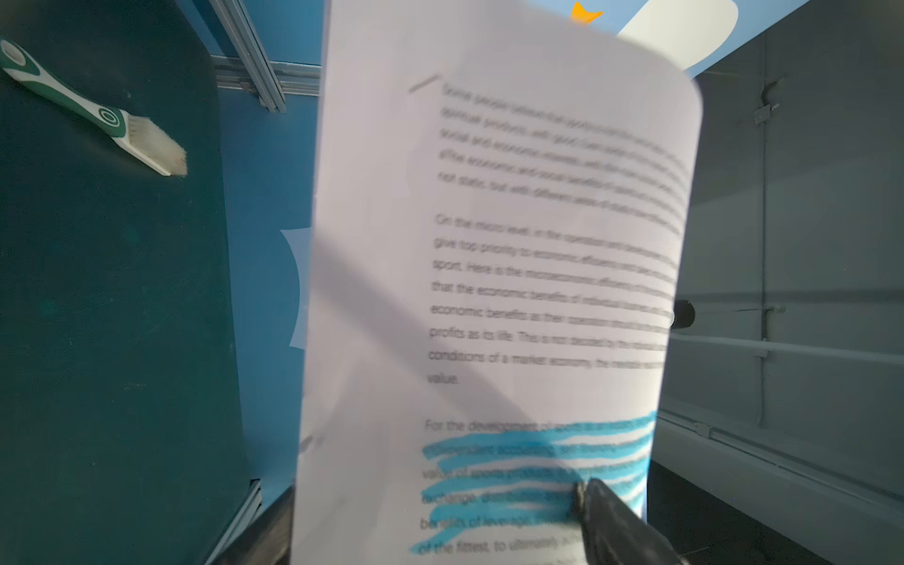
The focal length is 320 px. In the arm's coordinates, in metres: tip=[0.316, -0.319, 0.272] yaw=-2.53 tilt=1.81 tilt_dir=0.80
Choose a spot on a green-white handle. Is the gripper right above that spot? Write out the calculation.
Green-white handle: at (98, 112)
Where the gripper would land: left of the picture
Gap right in the picture ≈ -0.295 m (measured parallel to the ground, though from here the point appears right of the landing spot)
Gap up in the picture ≈ -0.152 m
Picture right, in the arm's axes = (cos(yaw), sin(yaw)) = (cos(-2.53), sin(-2.53)) = (-0.819, -0.574)
Picture up, in the arm's axes = (-sin(yaw), cos(yaw)) = (0.574, -0.819)
Move = gap right × picture right + gap up × picture up = -0.295 × (-0.819, -0.574) + (-0.152) × (0.574, -0.819) = (0.154, 0.294) m
Goal = tip + move = (0.316, -0.319) + (0.154, 0.294) = (0.470, -0.025) m
Length of the move = √(0.154² + 0.294²) = 0.332 m
Lined up (within 0.02 m)? 0.332 ≥ 0.02, so no
